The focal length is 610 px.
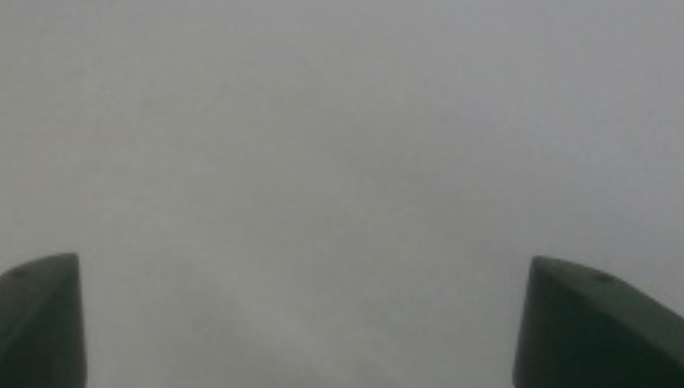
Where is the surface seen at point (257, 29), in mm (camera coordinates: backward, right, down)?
(-201, -28, -53)

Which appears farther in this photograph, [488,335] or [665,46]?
[665,46]

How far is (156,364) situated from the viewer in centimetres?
13.6

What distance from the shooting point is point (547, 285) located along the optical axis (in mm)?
96

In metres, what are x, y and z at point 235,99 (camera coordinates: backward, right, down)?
(-0.183, -0.032, -0.028)

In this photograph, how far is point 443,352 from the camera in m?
0.145

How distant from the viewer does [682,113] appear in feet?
0.638

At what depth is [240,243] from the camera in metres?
0.156

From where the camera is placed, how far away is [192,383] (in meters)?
0.134

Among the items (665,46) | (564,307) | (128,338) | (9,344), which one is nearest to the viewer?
(9,344)

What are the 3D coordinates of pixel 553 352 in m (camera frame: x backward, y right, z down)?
(-0.095, 0.031, 0.024)

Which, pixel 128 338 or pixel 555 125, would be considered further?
pixel 555 125

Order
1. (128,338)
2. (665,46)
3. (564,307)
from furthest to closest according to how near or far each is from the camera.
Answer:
(665,46), (128,338), (564,307)

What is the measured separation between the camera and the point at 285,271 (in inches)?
6.02

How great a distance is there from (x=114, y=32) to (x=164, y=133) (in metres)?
0.047

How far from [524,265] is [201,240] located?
0.082m

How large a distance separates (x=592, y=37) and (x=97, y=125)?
155 millimetres

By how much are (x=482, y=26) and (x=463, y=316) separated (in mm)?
102

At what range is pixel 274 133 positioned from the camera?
0.177m

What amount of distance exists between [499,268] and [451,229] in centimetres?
1.5

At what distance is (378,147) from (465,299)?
0.163ft

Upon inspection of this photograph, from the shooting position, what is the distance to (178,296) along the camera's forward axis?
0.146 meters

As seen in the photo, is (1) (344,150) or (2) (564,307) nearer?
(2) (564,307)
